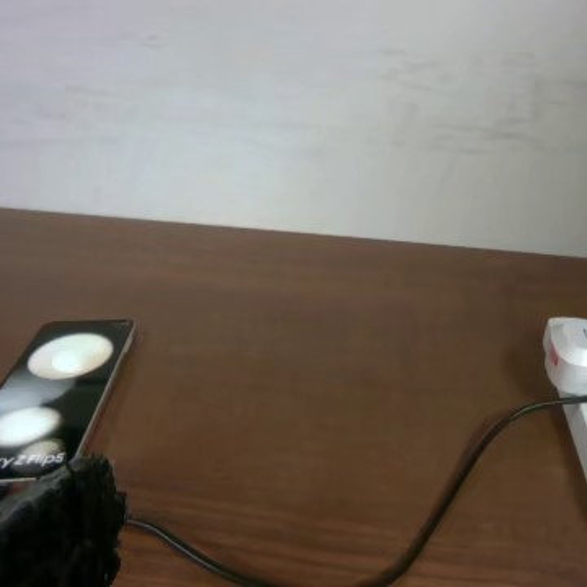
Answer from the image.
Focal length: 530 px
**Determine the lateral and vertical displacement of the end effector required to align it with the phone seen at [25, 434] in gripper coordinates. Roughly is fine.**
211mm to the left; 139mm down

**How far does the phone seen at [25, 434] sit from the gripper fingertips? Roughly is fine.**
310mm

